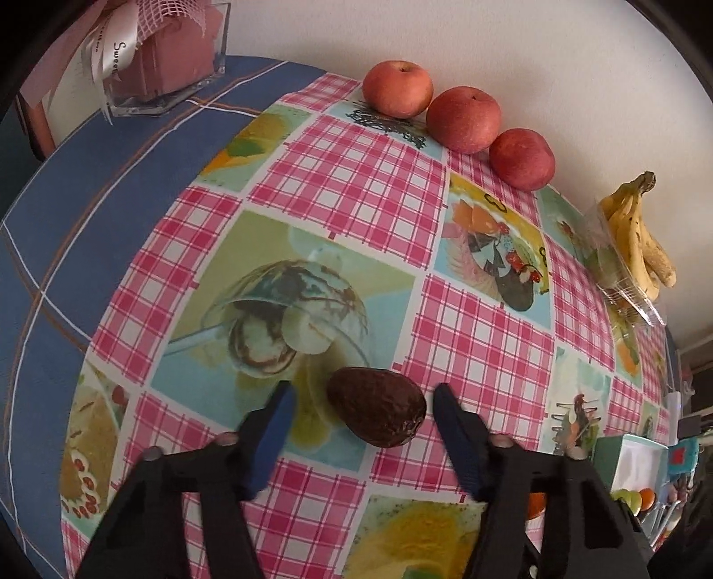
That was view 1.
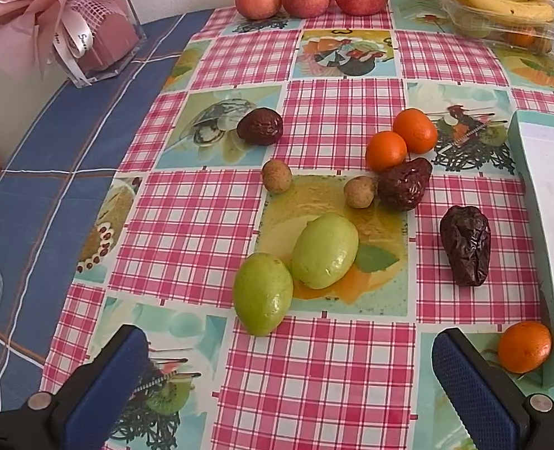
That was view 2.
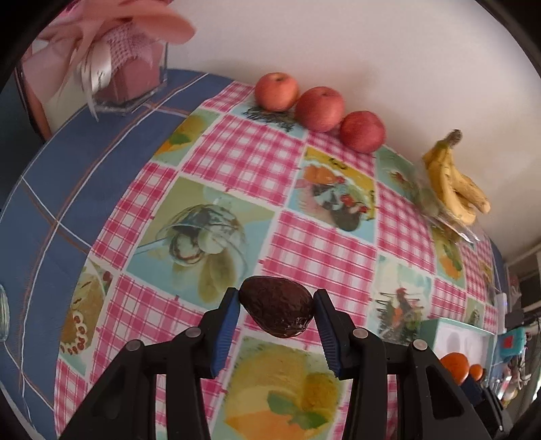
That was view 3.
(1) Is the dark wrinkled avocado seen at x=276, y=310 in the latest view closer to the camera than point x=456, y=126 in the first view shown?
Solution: yes
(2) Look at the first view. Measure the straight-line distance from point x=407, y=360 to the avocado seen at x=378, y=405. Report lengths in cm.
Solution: 4.4
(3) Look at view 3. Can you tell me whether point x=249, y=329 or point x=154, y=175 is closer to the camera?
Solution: point x=249, y=329
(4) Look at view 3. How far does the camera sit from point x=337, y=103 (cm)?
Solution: 25.2
